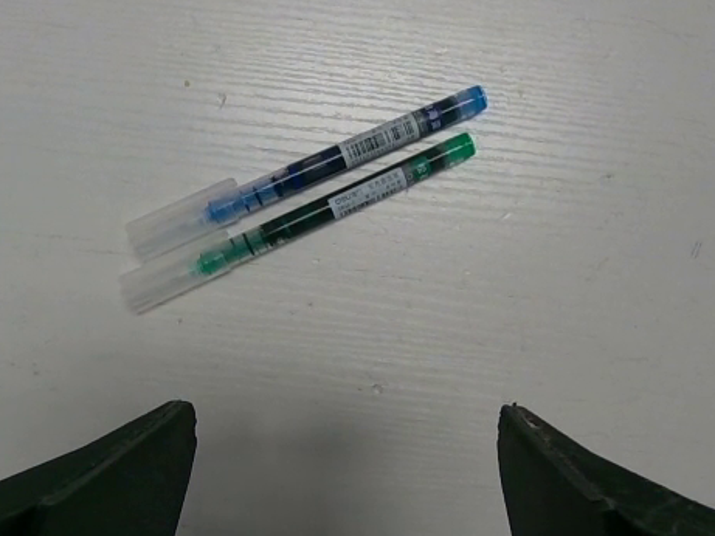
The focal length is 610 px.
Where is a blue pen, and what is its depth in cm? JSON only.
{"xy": [207, 211], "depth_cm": 22.8}
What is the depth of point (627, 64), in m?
0.234
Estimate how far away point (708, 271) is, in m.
0.251
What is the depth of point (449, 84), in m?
0.230
